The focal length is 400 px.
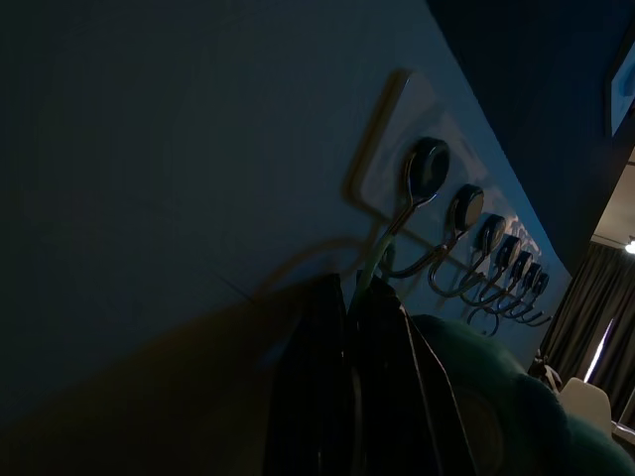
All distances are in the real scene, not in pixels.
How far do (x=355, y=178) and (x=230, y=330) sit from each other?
0.05 m

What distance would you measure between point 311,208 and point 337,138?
0.059 ft

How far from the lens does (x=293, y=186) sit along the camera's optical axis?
0.09 metres

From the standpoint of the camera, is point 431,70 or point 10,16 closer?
point 10,16

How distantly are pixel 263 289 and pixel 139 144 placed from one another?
4.3 centimetres

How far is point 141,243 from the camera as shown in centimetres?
7.1

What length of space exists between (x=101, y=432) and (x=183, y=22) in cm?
7.8

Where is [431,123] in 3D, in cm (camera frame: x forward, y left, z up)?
(11.5, -3.2, 3.4)

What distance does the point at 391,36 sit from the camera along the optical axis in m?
0.09

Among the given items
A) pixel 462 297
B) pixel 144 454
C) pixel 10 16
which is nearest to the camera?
pixel 10 16

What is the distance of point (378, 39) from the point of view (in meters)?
0.09

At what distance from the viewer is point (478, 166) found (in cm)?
15.3

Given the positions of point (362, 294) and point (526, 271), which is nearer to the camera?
point (362, 294)

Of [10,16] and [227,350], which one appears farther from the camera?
[227,350]

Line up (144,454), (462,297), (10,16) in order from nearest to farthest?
(10,16)
(144,454)
(462,297)

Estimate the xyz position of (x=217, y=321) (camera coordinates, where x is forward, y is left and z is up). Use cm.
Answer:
(8.9, 2.3, -1.8)

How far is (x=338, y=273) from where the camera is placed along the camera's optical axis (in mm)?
111

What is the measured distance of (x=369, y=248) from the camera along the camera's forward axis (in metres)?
0.12

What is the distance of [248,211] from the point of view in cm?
8.5

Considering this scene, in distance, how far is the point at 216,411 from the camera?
96 millimetres

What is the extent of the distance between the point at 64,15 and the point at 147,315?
0.168ft

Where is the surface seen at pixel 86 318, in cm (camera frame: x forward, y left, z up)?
(6.9, 4.1, -1.4)
